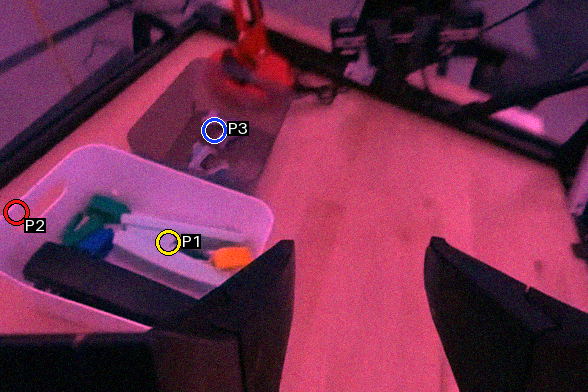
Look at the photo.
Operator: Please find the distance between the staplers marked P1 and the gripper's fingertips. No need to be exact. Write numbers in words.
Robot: Thirty centimetres.
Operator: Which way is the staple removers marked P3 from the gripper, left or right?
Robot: Left.
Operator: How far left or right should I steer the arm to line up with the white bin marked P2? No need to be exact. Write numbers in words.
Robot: Left twenty-five centimetres.
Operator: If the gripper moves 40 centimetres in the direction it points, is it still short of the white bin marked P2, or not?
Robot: Nope.
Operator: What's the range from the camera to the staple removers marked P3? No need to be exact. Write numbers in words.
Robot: Fifty-one centimetres.
